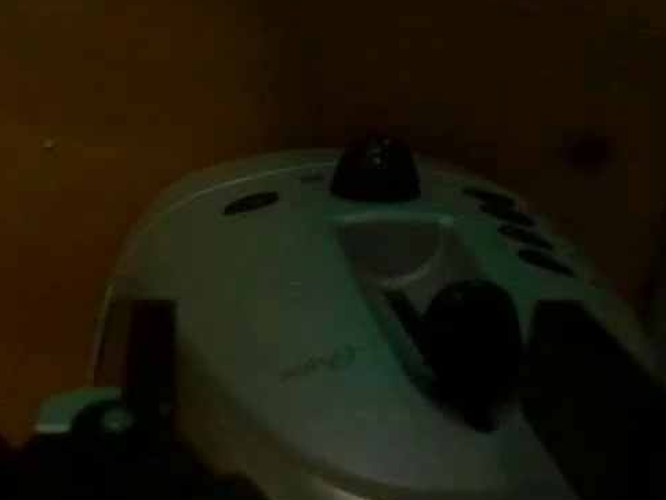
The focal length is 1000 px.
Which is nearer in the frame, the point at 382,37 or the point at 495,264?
the point at 495,264

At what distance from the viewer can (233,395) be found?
0.729ft

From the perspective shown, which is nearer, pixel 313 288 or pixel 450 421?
pixel 450 421

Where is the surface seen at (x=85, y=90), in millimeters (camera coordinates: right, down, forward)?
(-85, -55, 334)

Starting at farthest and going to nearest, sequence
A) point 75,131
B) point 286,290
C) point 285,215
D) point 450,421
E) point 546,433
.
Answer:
point 75,131 → point 285,215 → point 286,290 → point 450,421 → point 546,433

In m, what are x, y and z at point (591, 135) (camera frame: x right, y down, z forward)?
(0.090, -0.041, 0.373)

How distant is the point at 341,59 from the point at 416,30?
0.088ft

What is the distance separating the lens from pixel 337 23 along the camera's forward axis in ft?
1.125

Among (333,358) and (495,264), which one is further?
(495,264)

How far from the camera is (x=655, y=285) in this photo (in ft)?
1.307

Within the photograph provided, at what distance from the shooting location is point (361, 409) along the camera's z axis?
0.705ft

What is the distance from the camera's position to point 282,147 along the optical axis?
0.355 m

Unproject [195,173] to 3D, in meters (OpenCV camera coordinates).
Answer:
(-0.049, -0.027, 0.350)

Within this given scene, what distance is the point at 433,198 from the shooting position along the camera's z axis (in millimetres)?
296

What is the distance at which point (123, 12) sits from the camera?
1.076 ft

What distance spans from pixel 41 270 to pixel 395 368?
17.6 cm

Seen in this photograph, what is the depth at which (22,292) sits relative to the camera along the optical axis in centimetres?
35.5

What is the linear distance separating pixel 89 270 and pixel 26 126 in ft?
0.190

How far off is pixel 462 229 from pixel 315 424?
0.084 metres

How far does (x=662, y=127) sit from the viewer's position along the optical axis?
1.235ft

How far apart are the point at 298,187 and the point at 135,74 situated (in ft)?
0.253

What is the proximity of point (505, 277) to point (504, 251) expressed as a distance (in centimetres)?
1.8

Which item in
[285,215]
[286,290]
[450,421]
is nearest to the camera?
[450,421]
